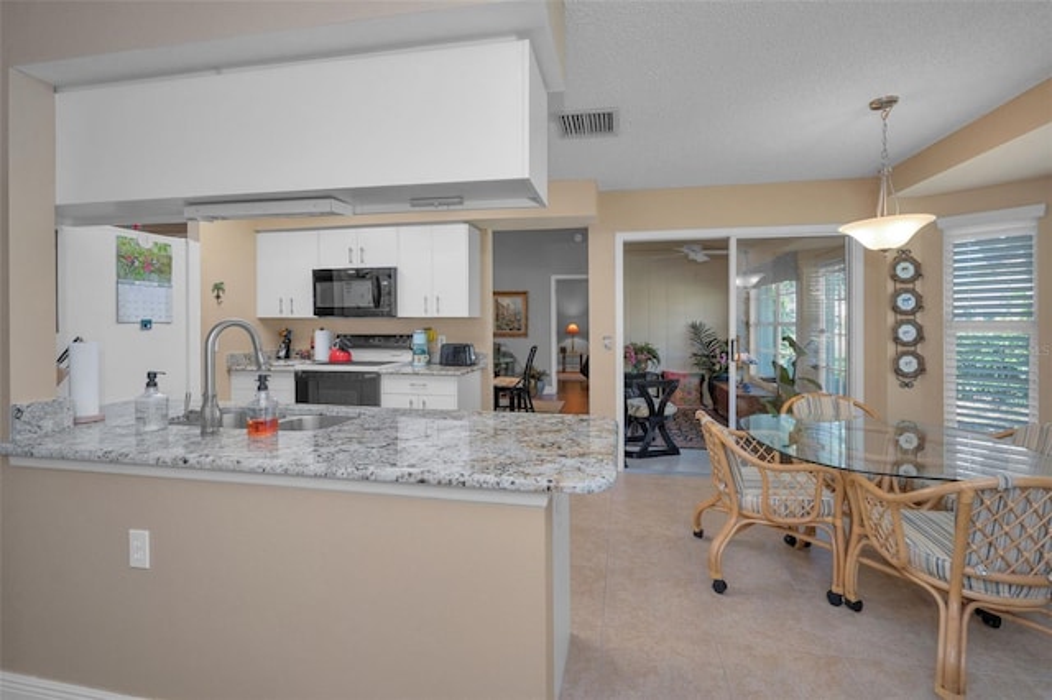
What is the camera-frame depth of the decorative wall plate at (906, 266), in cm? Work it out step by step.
Opposite edges: (906, 249), (906, 283)
True span across the line of sight ≈ 25.8 cm
Apparent span = 283 − 249 = 34 px
Focal length ≈ 540 px
Depth = focal length × true span / apparent span = 540 × 25.8 / 34 = 409.8 cm
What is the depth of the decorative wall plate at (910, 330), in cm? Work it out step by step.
Opposite edges: (892, 333), (923, 333)
True span across the line of sight ≈ 23.5 cm
Apparent span = 923 − 892 = 31 px
Depth = focal length × true span / apparent span = 540 × 23.5 / 31 = 409.4 cm
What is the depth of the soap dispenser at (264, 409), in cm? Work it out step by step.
Opposite edges: (261, 373), (261, 437)
True span across the line of sight ≈ 21.5 cm
Apparent span = 437 − 373 = 64 px
Depth = focal length × true span / apparent span = 540 × 21.5 / 64 = 181.4 cm
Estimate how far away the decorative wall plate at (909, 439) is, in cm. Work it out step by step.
Opposite edges: (909, 420), (909, 454)
True span across the line of sight ≈ 16.2 cm
Apparent span = 454 − 420 = 34 px
Depth = focal length × true span / apparent span = 540 × 16.2 / 34 = 257.3 cm
